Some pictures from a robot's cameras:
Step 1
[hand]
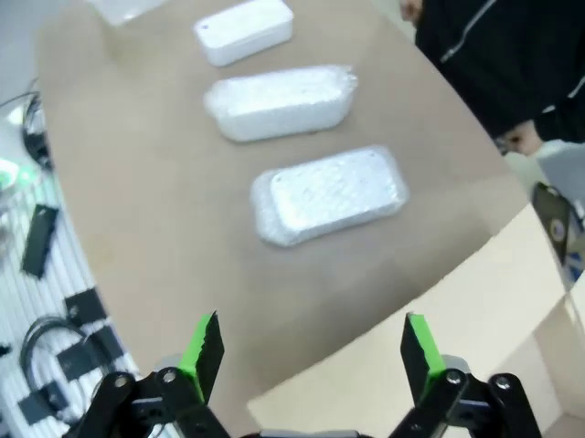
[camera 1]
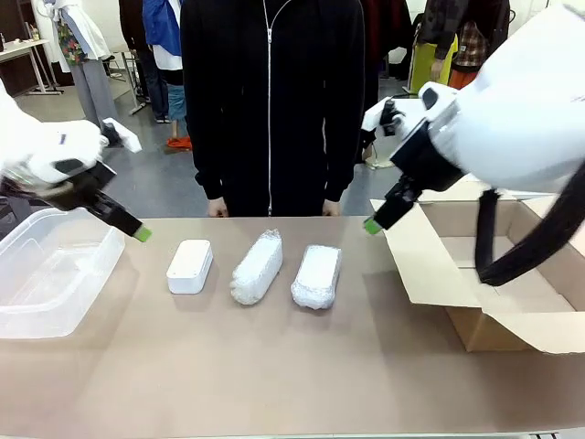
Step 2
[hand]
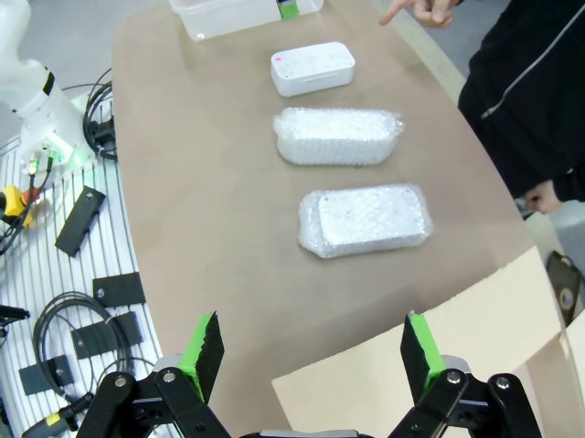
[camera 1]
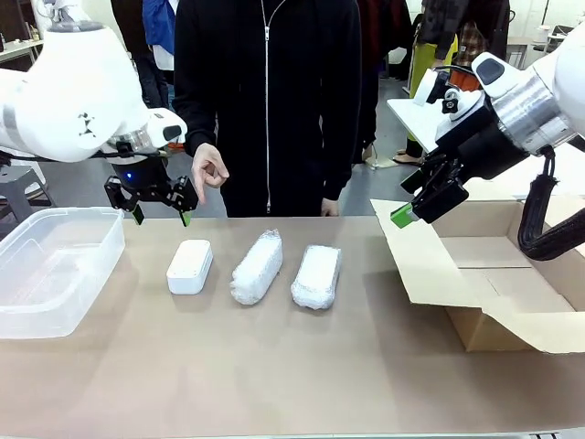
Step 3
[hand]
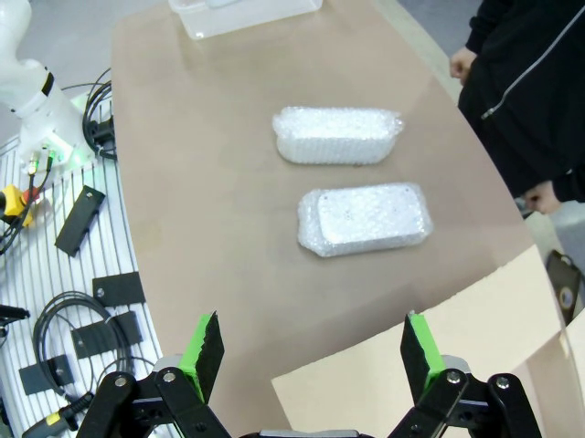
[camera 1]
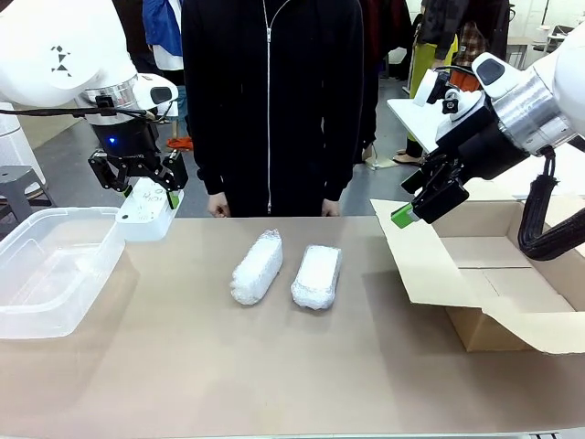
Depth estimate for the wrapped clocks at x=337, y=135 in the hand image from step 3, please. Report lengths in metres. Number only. 0.420
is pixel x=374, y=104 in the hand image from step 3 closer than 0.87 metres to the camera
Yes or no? yes
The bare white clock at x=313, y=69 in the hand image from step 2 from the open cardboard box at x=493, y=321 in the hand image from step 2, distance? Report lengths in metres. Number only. 0.447
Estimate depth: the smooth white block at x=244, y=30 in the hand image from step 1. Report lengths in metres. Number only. 0.406
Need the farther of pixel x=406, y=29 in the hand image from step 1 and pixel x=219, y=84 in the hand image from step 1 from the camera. pixel x=406, y=29 in the hand image from step 1
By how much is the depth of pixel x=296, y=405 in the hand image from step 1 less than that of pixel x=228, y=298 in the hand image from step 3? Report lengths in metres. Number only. 0.180
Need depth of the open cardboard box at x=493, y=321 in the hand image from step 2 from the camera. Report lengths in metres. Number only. 0.301
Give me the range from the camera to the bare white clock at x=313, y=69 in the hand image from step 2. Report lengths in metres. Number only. 0.496
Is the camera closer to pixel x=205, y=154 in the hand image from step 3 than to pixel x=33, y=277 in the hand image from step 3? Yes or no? yes
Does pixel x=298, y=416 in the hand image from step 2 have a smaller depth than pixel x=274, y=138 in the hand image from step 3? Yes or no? yes
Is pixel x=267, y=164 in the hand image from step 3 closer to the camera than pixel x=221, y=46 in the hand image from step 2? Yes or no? yes
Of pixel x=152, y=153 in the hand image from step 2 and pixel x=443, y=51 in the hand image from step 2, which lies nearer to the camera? pixel x=152, y=153 in the hand image from step 2
